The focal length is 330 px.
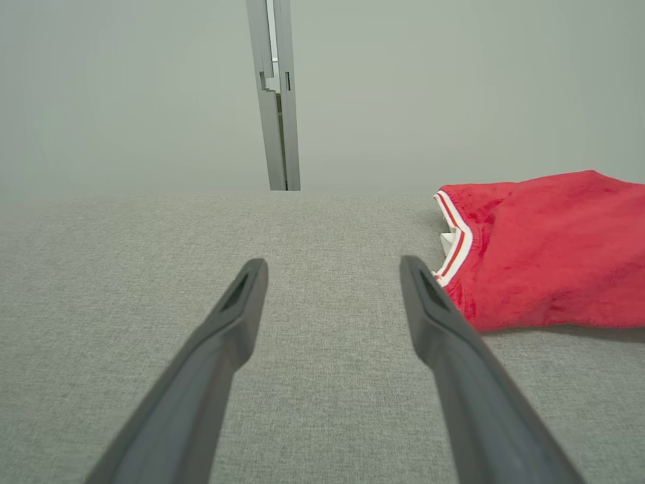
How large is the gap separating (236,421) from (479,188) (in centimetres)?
31.5

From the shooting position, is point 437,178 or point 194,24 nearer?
point 194,24

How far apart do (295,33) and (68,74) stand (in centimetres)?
51.1

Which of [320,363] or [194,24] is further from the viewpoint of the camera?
[194,24]

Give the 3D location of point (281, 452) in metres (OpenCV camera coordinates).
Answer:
(-0.023, 0.117, 0.183)

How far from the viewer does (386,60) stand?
2.117 ft

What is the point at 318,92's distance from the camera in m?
0.688

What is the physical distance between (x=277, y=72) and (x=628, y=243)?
2.098 ft

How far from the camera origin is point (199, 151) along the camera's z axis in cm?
77.4

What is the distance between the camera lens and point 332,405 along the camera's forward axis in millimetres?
203

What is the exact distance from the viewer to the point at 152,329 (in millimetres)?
253

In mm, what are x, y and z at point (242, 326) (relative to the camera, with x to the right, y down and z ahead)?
(-20, 22, 85)

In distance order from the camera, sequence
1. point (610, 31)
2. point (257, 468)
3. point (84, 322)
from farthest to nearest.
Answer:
point (610, 31)
point (84, 322)
point (257, 468)

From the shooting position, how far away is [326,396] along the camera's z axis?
8.18 inches

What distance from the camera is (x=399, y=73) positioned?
0.656 metres

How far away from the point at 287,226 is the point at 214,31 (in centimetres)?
50.5

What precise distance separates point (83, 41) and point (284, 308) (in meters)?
0.770

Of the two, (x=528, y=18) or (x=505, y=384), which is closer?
(x=505, y=384)

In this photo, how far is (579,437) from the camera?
0.184 meters

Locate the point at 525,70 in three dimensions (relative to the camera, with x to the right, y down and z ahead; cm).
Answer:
(39.2, -33.1, 63.4)

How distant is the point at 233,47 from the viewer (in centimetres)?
65.4

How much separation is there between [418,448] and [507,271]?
0.459 feet

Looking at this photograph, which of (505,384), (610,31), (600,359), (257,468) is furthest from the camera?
(610,31)
